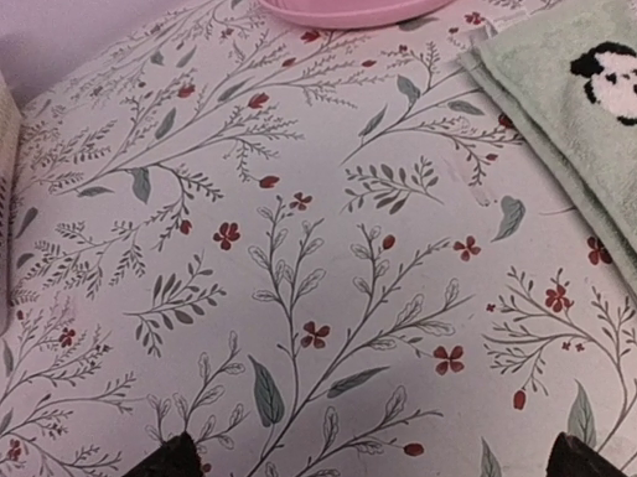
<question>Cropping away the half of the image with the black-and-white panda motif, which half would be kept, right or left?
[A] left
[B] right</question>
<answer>A</answer>
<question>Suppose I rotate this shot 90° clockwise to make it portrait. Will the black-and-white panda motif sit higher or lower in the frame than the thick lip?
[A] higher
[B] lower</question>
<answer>B</answer>
